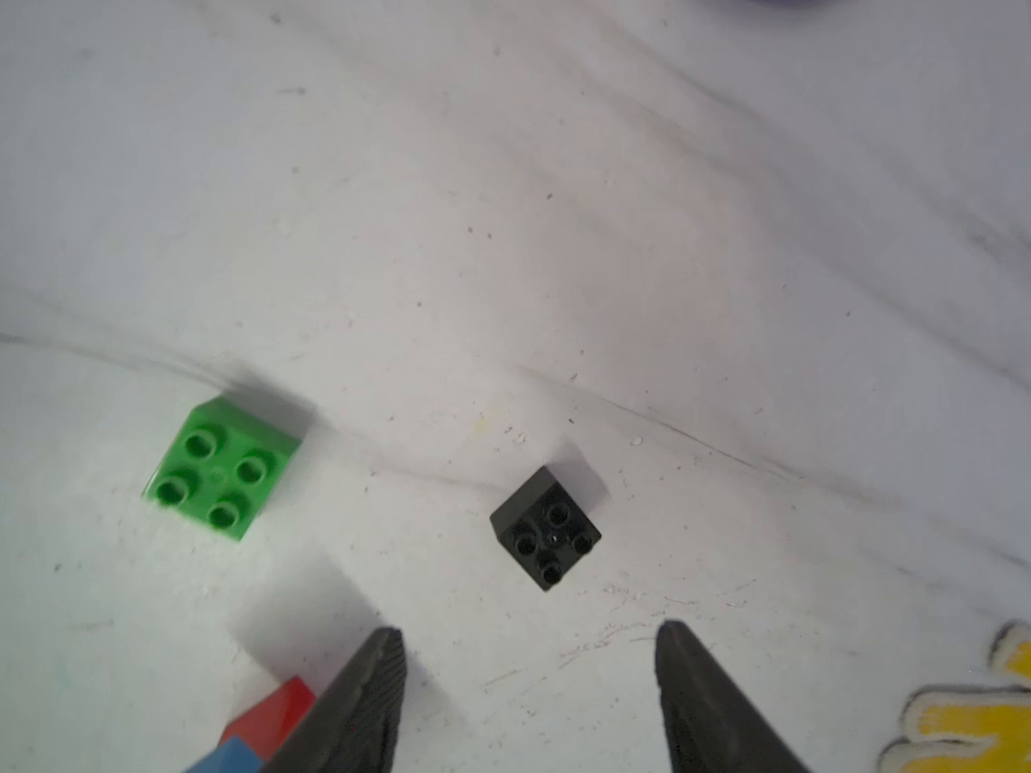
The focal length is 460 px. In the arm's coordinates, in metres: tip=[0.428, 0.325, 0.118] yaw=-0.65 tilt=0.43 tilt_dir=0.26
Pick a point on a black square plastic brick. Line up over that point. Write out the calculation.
Black square plastic brick: at (545, 531)
Spot straight below the gripper: (465, 492)
Error right in the image ~ 0.028 m
Error up in the image ~ -0.011 m
Image right, in the arm's axes = (cos(yaw), sin(yaw)) = (cos(-0.65), sin(-0.65)) = (0.796, -0.605)
Image up, in the arm's axes = (-sin(yaw), cos(yaw)) = (0.605, 0.796)
Move = error right * image right + error up * image up = 0.028 * (0.796, -0.605) + (-0.011) * (0.605, 0.796) = (0.016, -0.026) m
Target = tip + move = (0.428, 0.325) + (0.016, -0.026) = (0.444, 0.299) m
Distance to move = sqrt(0.016**2 + (-0.026)**2) = 0.031 m
Lined up before moving (within 0.02 m)? 0.031 >= 0.02, so no
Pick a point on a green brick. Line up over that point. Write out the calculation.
Green brick: at (221, 466)
Spot straight below the gripper: (465, 492)
Error right in the image ~ -0.081 m
Error up in the image ~ 0.021 m
Image right, in the arm's axes = (cos(yaw), sin(yaw)) = (cos(-0.65), sin(-0.65)) = (0.796, -0.605)
Image up, in the arm's axes = (-sin(yaw), cos(yaw)) = (0.605, 0.796)
Move = error right * image right + error up * image up = -0.081 * (0.796, -0.605) + 0.021 * (0.605, 0.796) = (-0.052, 0.066) m
Target = tip + move = (0.428, 0.325) + (-0.052, 0.066) = (0.376, 0.391) m
Distance to move = sqrt((-0.052)**2 + 0.066**2) = 0.084 m
Lined up before moving (within 0.02 m)? 0.084 >= 0.02, so no
